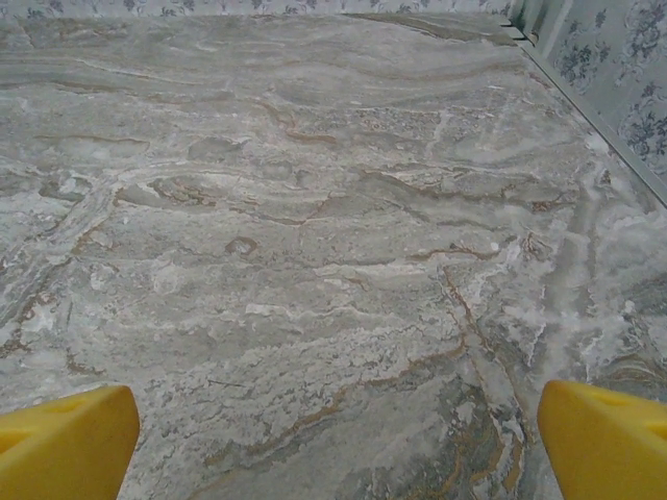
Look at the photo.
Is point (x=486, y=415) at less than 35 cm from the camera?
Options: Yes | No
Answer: Yes
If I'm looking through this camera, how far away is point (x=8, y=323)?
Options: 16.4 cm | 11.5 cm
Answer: 16.4 cm
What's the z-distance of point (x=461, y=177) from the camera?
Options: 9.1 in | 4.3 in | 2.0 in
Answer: 9.1 in
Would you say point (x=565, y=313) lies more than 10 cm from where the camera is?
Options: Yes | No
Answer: Yes
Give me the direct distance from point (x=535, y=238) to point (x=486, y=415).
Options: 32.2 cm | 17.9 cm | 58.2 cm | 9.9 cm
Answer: 9.9 cm
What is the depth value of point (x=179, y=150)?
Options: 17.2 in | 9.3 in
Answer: 9.3 in
